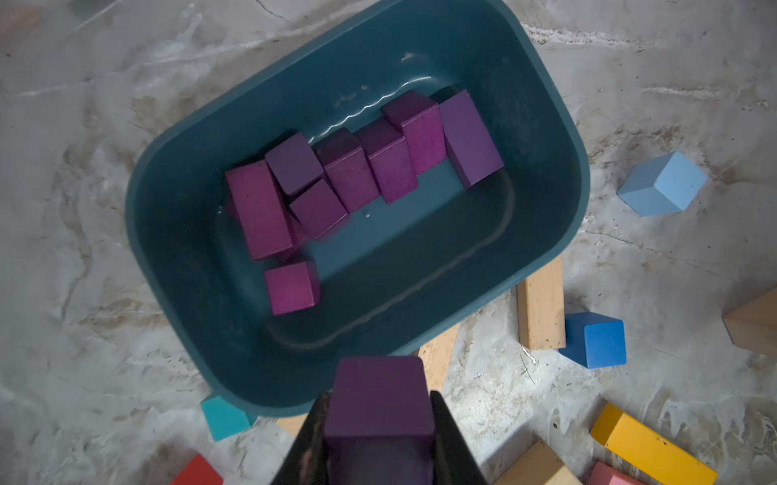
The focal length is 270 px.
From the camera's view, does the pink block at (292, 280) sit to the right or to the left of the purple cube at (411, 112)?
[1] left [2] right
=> 1
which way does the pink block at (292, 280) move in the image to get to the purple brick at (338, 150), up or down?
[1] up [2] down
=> 1
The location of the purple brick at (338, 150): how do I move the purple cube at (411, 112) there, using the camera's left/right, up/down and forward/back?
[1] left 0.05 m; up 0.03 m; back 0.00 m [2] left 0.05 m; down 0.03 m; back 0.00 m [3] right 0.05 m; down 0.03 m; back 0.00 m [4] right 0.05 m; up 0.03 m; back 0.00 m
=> 2
